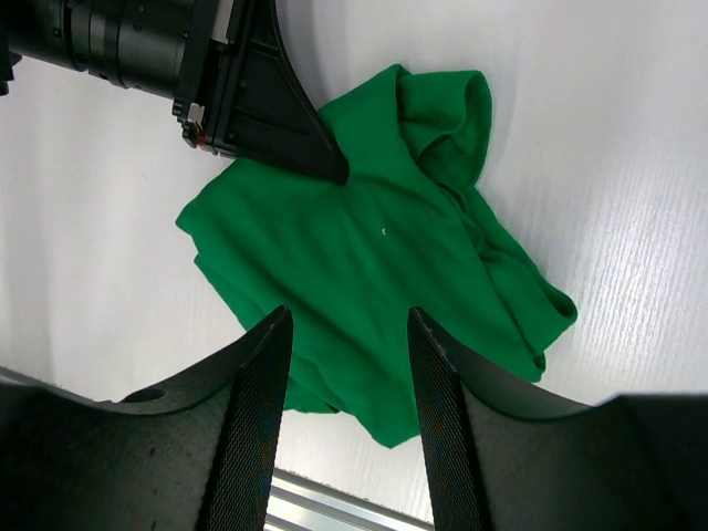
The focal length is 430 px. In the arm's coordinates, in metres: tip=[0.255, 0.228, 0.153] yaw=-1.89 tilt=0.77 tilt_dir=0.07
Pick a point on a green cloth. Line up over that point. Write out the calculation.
Green cloth: pixel (384, 243)
Going straight down, the gripper lands at: (419, 263)
Gap right in the picture ~ -0.021 m
Gap up in the picture ~ 0.011 m
Picture right, in the arm's axes = (cos(yaw), sin(yaw)) = (cos(-1.89), sin(-1.89)) = (-0.314, -0.949)
Picture up, in the arm's axes = (-sin(yaw), cos(yaw)) = (0.949, -0.314)
Move = gap right * picture right + gap up * picture up = -0.021 * (-0.314, -0.949) + 0.011 * (0.949, -0.314) = (0.017, 0.016) m
Target = tip + move = (0.255, 0.228) + (0.017, 0.016) = (0.272, 0.244) m
Distance to move = sqrt(0.017**2 + 0.016**2) = 0.023 m
Lined up to begin with (within 0.02 m)? 0.023 >= 0.02, so no
